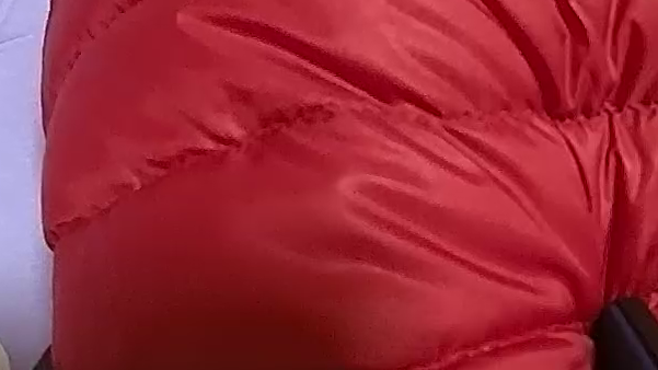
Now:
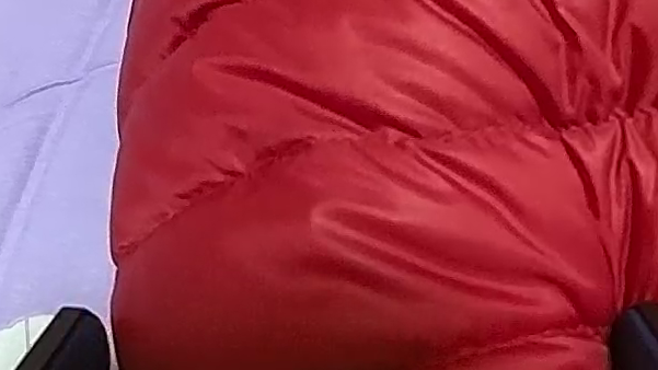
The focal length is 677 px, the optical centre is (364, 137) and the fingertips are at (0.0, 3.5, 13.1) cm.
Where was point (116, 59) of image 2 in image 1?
[33, 29]
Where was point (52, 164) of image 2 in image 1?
out of view
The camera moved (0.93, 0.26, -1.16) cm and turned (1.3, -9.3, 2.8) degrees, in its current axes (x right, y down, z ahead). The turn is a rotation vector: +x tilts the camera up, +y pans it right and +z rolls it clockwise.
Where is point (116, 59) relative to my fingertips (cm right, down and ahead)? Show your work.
In image 1: (33, 29)
Lens distortion: too large to triangulate
Depth ~ 21.6 cm
Right of the camera ~ -8.4 cm
Down from the camera ~ -2.6 cm
From the fingertips = (right, down, depth) - fingertips = (-8.4, -2.6, 21.6) - (0.0, 3.5, 13.1) = (-8.4, -6.1, 8.5) cm
Is that point where the fingertips would close? no
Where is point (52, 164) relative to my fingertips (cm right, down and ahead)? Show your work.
In image 1: out of view, so can't triangulate
Depth ~ 18.7 cm
Right of the camera ~ -9.4 cm
Down from the camera ~ 0.8 cm
From the fingertips = (right, down, depth) - fingertips = (-9.4, 0.8, 18.7) - (0.0, 3.5, 13.1) = (-9.4, -2.7, 5.6) cm
Is that point where the fingertips would close? no
